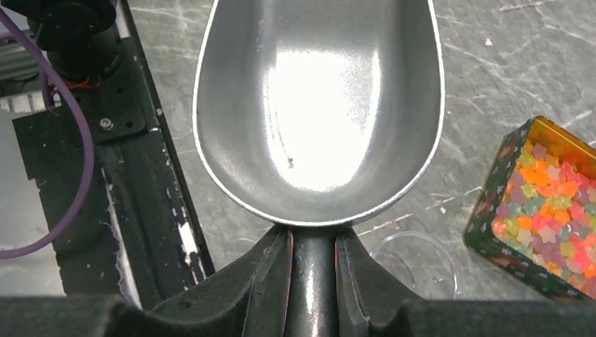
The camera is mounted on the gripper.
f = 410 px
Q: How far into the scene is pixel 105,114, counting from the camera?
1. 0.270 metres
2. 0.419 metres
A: 2
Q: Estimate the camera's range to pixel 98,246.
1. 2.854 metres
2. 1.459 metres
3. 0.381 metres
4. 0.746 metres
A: 3
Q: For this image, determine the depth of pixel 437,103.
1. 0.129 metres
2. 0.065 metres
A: 1
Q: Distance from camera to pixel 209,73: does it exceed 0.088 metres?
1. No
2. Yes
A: 2
